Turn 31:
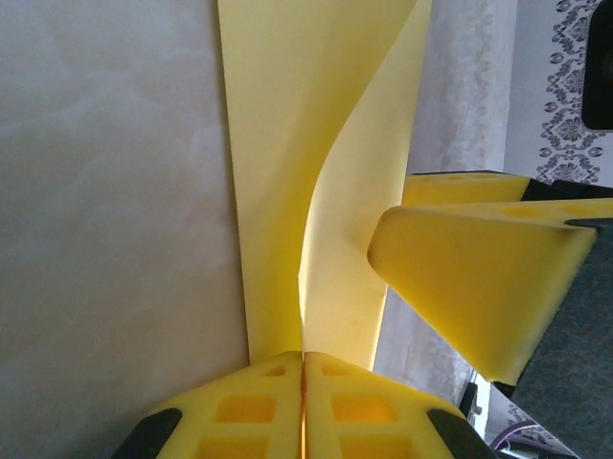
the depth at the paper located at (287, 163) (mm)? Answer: about 93 mm
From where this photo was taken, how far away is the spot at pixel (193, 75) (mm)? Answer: about 69 mm
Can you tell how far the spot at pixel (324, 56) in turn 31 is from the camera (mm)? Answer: about 100 mm
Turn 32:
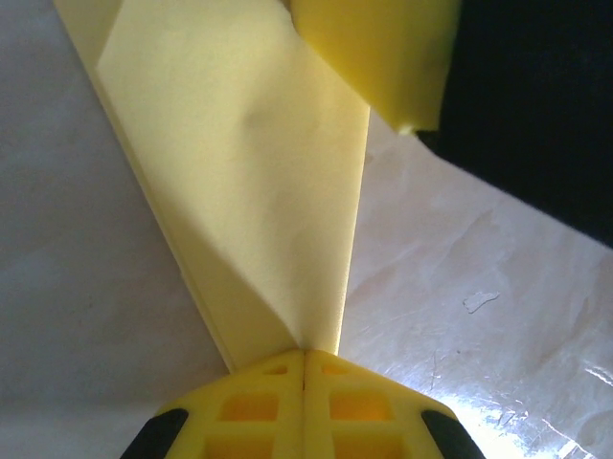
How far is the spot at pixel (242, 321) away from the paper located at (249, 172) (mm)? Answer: about 32 mm
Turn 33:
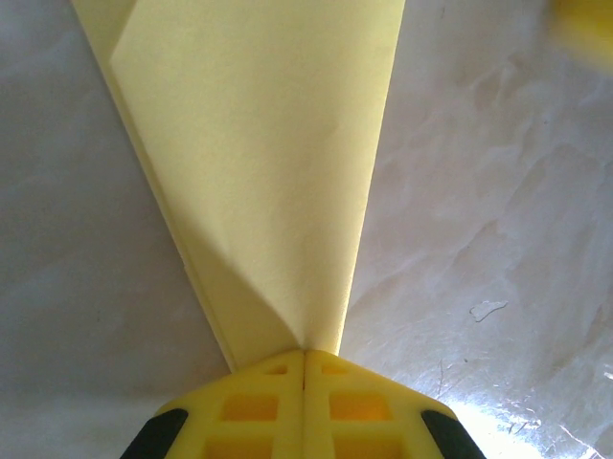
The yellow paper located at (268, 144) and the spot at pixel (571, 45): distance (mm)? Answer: about 91 mm
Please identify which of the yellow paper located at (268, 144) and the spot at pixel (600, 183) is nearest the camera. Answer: the yellow paper located at (268, 144)
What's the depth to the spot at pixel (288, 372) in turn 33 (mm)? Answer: about 78 mm
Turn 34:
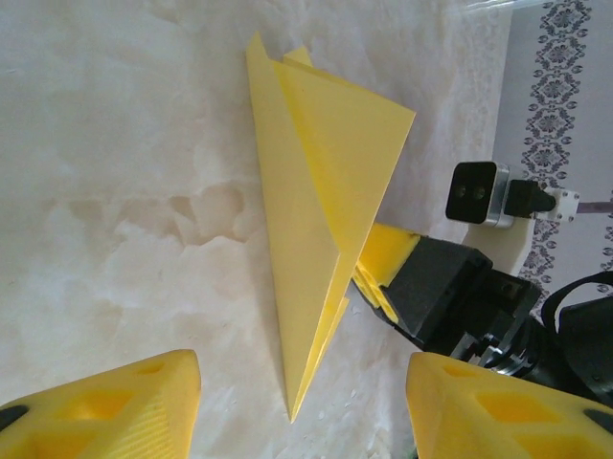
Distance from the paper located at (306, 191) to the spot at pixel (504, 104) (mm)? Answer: about 676 mm
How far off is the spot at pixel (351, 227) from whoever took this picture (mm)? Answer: about 163 mm
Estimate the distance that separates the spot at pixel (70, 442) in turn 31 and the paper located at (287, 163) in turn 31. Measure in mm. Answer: about 70 mm
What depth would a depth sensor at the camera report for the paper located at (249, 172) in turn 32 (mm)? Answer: about 72 mm
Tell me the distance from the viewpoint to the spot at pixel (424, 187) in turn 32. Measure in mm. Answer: about 95 mm
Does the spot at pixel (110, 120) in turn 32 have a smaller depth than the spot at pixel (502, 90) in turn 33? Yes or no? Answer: yes
